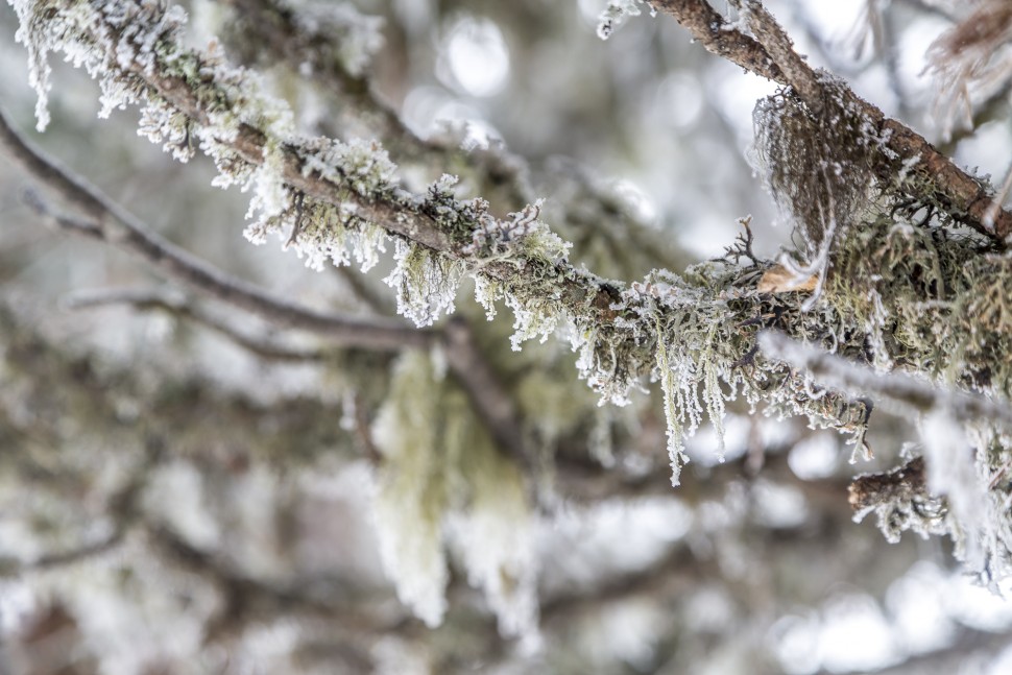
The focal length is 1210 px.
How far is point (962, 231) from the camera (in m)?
0.38
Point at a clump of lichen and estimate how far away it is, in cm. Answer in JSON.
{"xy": [450, 500], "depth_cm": 57.8}
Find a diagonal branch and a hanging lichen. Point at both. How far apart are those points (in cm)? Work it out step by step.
Diagonal branch: pixel (192, 315), depth ≈ 57.4 cm
Hanging lichen: pixel (815, 164), depth ≈ 36.9 cm
Gap in the image plane ≈ 24.7 cm
Depth gap = 57.4 - 36.9 = 20.5 cm
Straight-line distance = √(gap in the image plane² + depth gap²) = √(24.7² + 20.5²) = 32.1 cm
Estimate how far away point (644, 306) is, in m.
0.38
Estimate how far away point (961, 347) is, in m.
0.36
